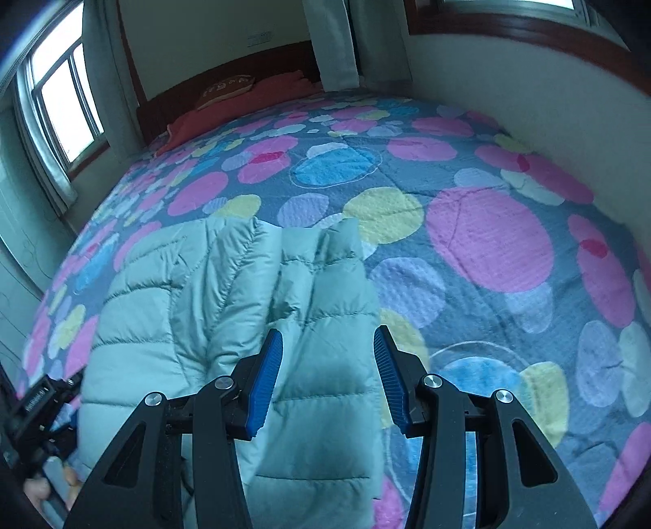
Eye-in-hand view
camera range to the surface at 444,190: 0.300m
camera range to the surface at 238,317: 0.156m
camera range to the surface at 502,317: 0.180m
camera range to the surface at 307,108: 0.807m
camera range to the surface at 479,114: 0.481m
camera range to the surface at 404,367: 0.085m
